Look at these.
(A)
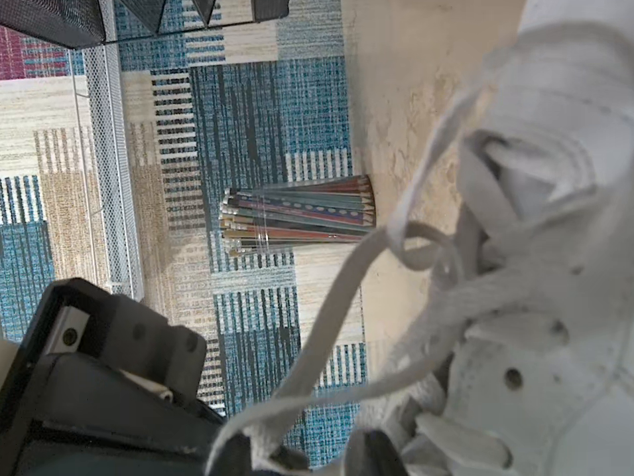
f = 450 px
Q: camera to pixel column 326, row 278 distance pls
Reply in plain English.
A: Pixel column 326, row 278 sits about 0.782 m away.
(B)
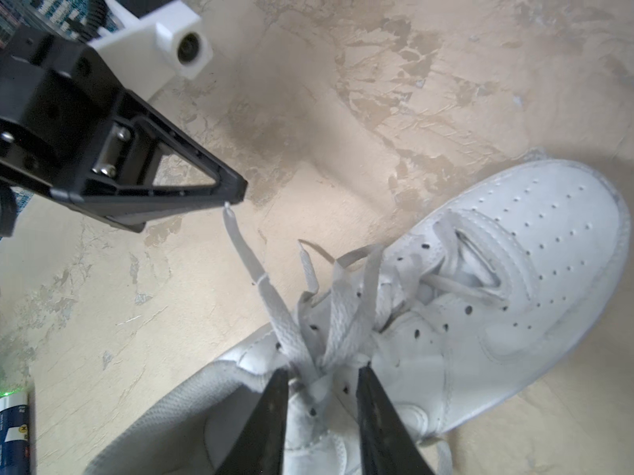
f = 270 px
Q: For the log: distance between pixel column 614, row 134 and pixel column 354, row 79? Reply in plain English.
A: Around 0.202 m, point to point.
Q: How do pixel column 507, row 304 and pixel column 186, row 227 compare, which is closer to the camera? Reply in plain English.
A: Pixel column 507, row 304.
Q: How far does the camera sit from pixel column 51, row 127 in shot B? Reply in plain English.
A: 0.129 m, roughly.
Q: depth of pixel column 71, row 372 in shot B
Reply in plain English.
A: Estimated at 0.317 m.
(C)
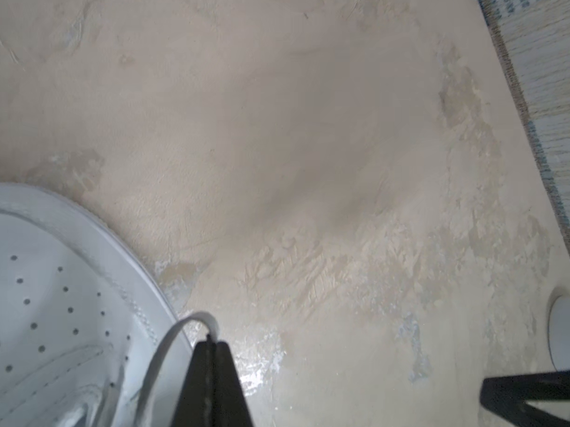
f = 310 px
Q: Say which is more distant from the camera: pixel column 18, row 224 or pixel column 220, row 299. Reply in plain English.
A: Pixel column 220, row 299 is the farther one.
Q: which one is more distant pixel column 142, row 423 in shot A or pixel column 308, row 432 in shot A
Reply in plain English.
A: My answer is pixel column 308, row 432 in shot A.
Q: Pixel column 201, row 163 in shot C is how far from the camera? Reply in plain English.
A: Pixel column 201, row 163 in shot C sits about 0.193 m away.
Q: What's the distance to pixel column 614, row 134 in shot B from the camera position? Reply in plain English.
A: 0.168 m or so.
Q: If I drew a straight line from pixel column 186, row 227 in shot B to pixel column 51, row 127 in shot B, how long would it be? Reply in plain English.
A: Just about 0.180 m.
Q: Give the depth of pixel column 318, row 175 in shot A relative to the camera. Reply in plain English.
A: It's 0.750 m away.
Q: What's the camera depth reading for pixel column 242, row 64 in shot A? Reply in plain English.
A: Looks like 0.704 m.
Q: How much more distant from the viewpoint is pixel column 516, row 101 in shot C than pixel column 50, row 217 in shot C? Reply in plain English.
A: Something like 0.405 m.
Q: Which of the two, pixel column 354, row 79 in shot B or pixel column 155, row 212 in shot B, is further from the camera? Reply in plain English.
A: It would be pixel column 354, row 79 in shot B.
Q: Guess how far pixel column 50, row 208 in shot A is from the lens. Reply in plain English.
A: 0.709 m.
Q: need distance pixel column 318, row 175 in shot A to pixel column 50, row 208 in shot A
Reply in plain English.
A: About 0.438 m apart.
